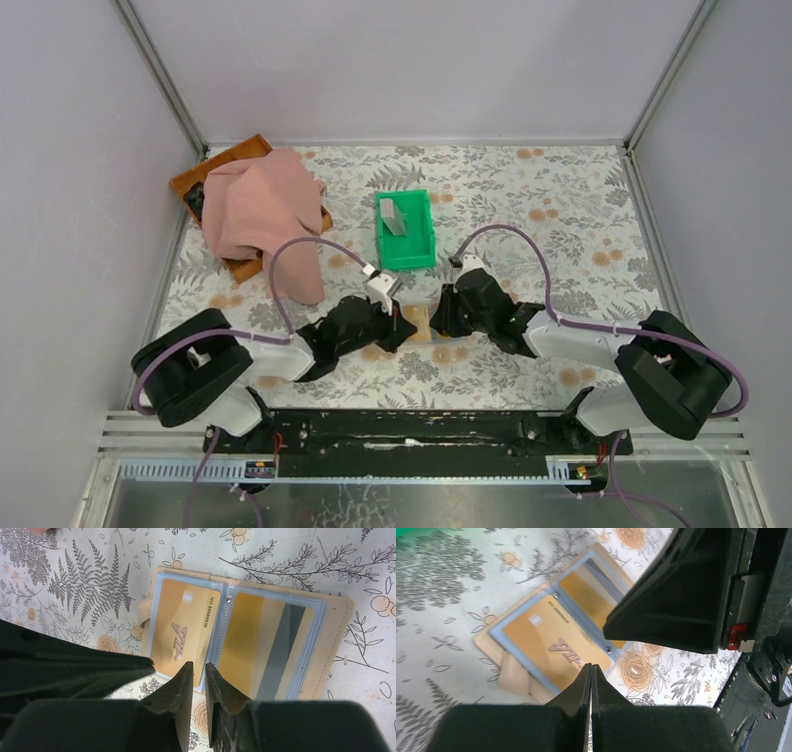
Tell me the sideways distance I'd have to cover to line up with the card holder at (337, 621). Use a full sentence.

To be in line with the card holder at (337, 621), the fingertips should slide 9.2 centimetres right.

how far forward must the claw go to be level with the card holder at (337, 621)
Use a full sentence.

Depth-wise, along the approach, the card holder at (337, 621) lies in front of the fingers by 1.5 centimetres.

